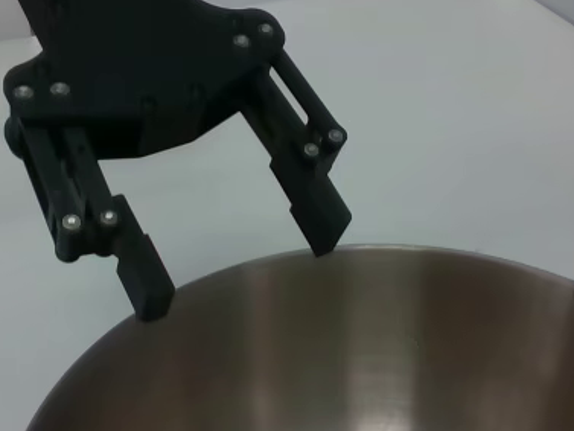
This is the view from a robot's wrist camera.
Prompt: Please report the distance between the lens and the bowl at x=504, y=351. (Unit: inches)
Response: 14.0in

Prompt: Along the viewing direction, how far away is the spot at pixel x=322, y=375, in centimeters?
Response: 37.2cm

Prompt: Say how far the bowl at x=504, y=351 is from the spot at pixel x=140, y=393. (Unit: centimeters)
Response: 13.9cm

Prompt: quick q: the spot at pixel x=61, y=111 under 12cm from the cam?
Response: no

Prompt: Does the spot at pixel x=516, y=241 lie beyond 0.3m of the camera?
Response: yes

